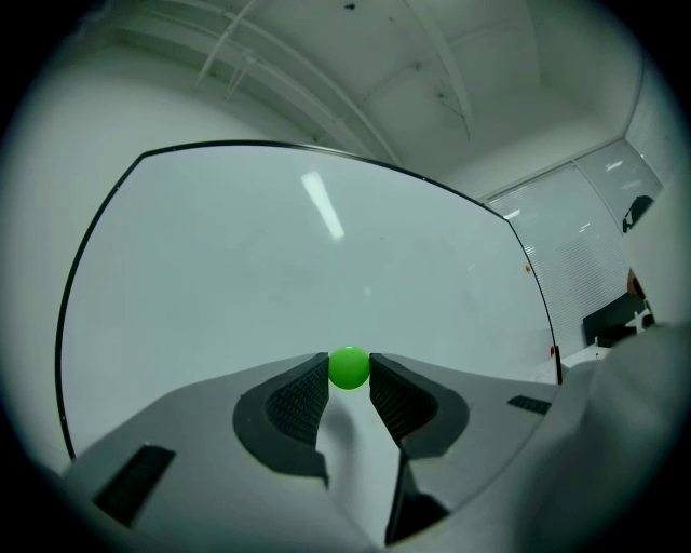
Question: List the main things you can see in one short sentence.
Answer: I can see a gripper, a round green object, a large whiteboard, and a ceiling with exposed beams.

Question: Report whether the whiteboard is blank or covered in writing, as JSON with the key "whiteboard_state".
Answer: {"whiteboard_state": "blank"}

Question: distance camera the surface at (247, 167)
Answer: It's roughly 187 millimeters from the lens.

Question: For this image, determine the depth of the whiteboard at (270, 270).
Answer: That's 142 millimeters.

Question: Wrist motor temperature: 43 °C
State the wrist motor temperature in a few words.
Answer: 43 °C

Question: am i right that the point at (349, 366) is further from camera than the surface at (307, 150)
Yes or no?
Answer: No

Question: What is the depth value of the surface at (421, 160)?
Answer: Roughly 1993 millimeters from the viewpoint.

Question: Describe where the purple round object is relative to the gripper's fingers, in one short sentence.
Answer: The round object is green, not purple, and it is between the tips of the gripper's fingers.

